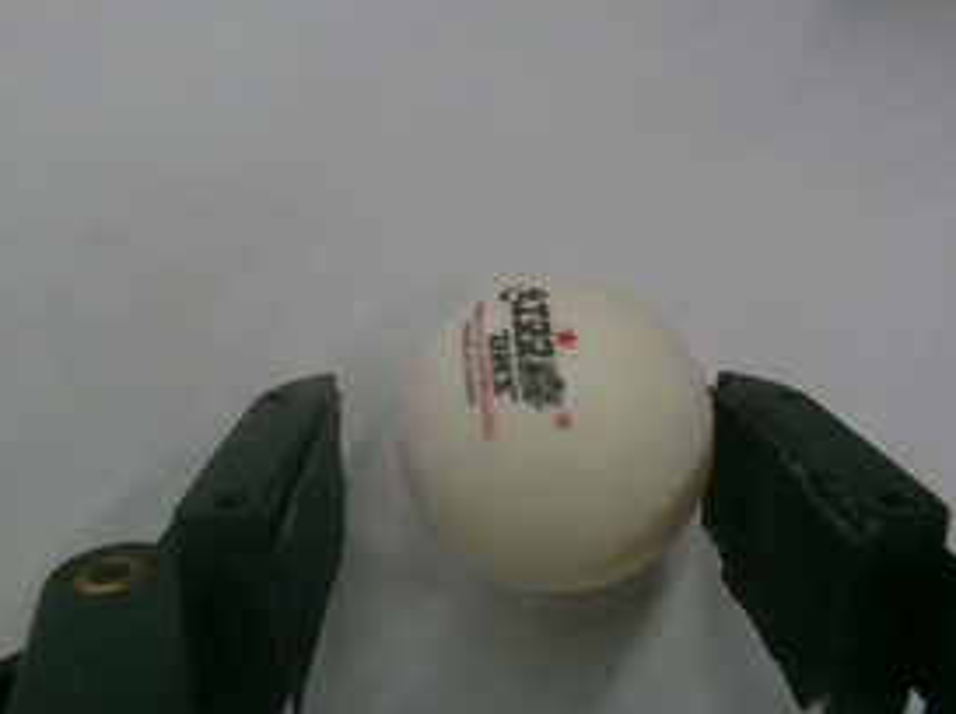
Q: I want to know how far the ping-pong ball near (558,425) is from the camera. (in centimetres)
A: 8.1 cm
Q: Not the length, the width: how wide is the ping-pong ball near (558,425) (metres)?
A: 0.035 m
